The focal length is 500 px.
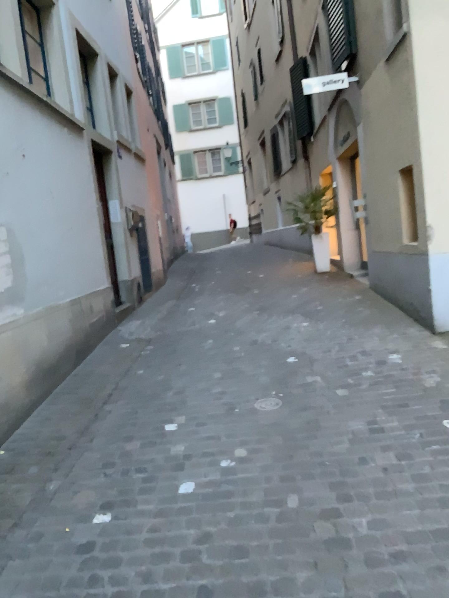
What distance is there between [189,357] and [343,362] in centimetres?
143

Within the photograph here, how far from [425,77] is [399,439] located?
3.24m

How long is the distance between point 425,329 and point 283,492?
2.85m

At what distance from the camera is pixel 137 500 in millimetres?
2443

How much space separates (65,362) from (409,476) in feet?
10.1

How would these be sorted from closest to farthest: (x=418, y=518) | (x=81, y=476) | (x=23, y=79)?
(x=418, y=518) → (x=81, y=476) → (x=23, y=79)

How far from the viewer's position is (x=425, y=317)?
4.63 metres

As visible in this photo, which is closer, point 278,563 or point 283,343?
point 278,563

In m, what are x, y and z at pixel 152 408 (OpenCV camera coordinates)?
(-0.51, 0.83, 3.58)

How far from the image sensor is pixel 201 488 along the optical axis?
250 cm

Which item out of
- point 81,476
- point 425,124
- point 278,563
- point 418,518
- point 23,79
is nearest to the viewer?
point 278,563

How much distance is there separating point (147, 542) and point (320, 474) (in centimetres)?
91

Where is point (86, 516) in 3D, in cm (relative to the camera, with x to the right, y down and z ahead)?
(-64, 105, 235)

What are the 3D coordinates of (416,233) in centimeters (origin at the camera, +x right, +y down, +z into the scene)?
(176, -54, 458)

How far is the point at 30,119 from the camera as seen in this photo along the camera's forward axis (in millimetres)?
4160

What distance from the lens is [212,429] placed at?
124 inches

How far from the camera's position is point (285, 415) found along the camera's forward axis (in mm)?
3227

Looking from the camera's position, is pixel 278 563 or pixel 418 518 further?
pixel 418 518

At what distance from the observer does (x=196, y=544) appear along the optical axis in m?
2.09

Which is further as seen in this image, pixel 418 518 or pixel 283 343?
pixel 283 343

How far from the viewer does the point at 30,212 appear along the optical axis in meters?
4.01

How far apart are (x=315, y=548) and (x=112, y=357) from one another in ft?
10.7

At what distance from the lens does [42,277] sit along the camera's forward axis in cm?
414
